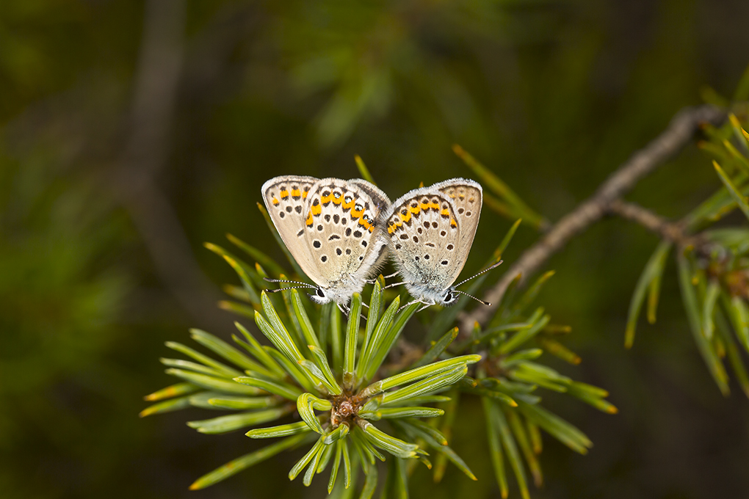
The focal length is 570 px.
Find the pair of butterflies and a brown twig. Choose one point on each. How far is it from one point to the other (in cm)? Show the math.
Pair of butterflies: pixel (371, 227), depth ≈ 7.3 cm
Brown twig: pixel (600, 202), depth ≈ 8.1 cm
Gap in the image plane ≈ 3.3 cm
Depth gap = 8.1 − 7.3 = 0.8 cm
Total distance = √(gap in the image plane² + depth gap²) = √(3.3² + 0.8²) = 3.4 cm
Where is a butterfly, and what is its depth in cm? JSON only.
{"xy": [329, 230], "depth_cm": 7.2}
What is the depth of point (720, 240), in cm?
7.4
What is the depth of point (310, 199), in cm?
7.0
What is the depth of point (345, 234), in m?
0.073
